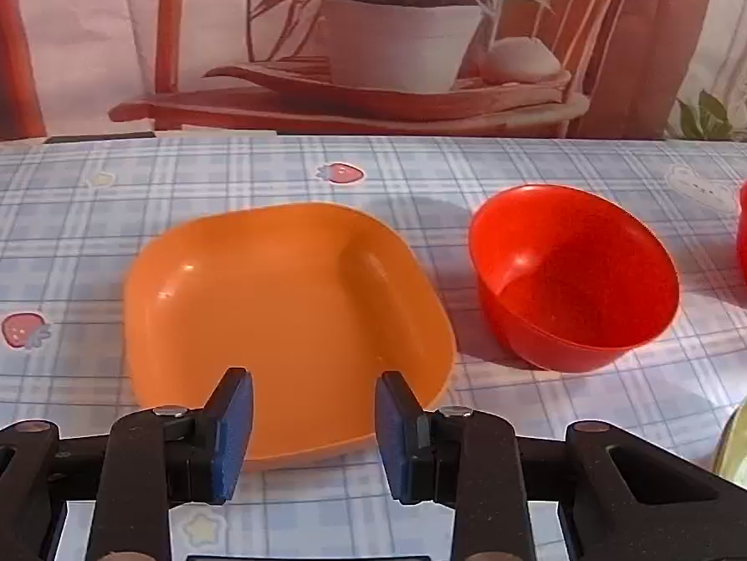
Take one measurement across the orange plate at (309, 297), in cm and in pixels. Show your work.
Actual span ≈ 14.9 cm
Edges: (126, 356), (444, 310)
Span in the image = √((444 − 126)² + (356 − 310)²) = 321 px
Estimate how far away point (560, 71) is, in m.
0.568
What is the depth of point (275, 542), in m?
0.238
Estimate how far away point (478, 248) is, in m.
0.308
